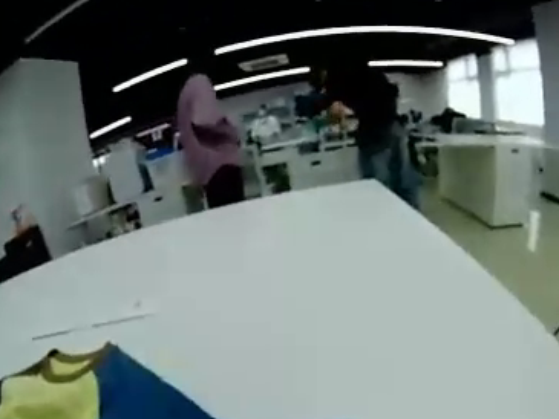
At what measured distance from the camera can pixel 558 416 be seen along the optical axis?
0.12 metres

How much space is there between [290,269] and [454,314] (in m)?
0.24

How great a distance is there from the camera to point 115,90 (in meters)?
4.69

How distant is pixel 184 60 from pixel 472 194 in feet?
14.15

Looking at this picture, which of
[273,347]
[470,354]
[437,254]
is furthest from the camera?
[437,254]

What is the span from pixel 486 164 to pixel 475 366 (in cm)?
271.6

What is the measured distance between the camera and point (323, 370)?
0.24m

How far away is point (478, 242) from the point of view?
2.21 metres

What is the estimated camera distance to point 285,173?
2.35 metres

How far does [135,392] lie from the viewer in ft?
0.82

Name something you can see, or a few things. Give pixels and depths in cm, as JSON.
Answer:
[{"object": "strip", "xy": [106, 323], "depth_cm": 42.4}, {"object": "table", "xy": [437, 302], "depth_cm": 29.7}]

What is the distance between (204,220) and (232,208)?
4.28 inches

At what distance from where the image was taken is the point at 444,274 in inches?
13.75

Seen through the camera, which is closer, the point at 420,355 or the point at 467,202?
the point at 420,355

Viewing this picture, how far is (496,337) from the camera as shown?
22.2 cm

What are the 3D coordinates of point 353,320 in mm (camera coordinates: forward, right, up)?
(302, 72, -109)

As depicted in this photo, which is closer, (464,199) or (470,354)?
(470,354)

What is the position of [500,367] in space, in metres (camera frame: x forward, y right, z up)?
(0.187, 0.171, -0.115)
